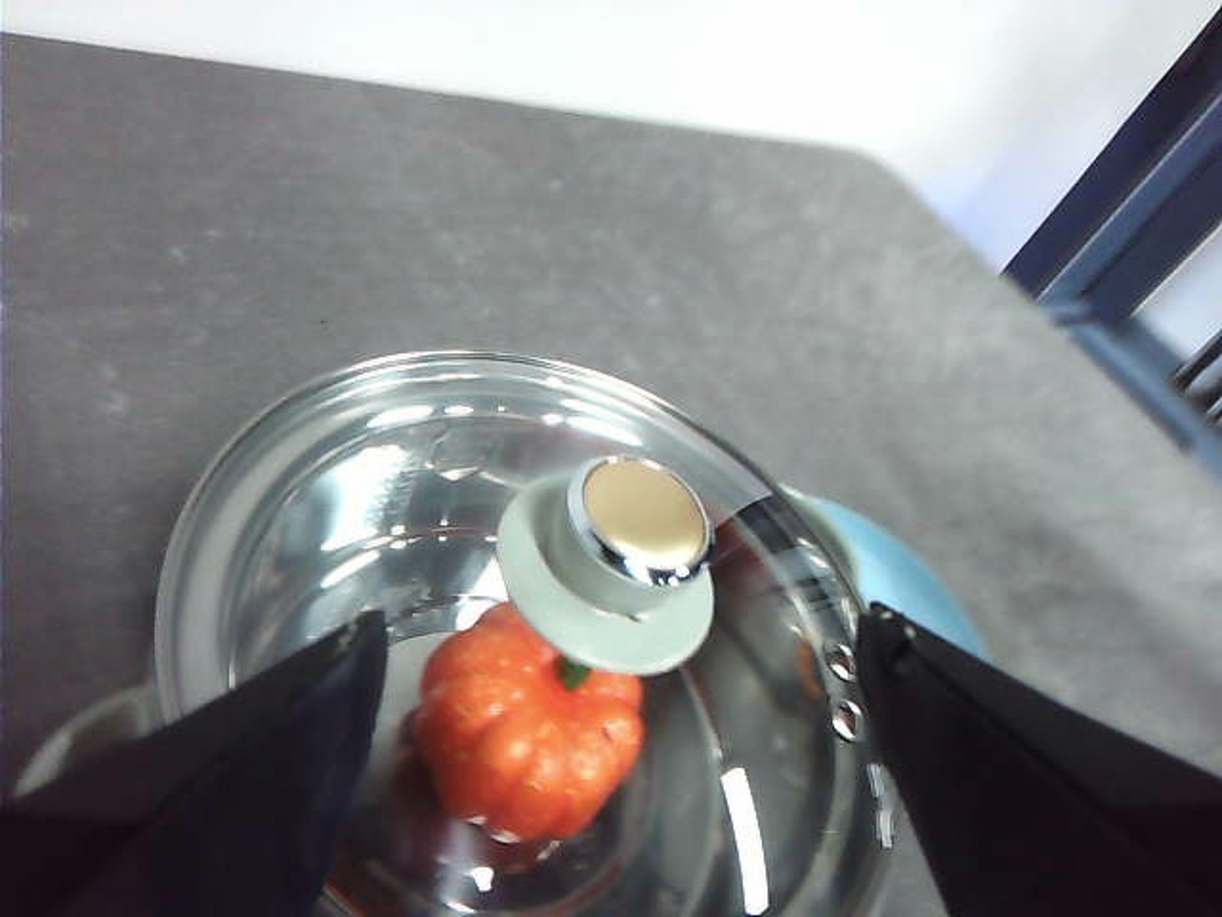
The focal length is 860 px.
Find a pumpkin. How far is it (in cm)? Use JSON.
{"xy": [526, 736], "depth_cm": 28.5}
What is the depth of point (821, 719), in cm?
32.5
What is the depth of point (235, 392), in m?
0.457
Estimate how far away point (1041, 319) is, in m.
0.983
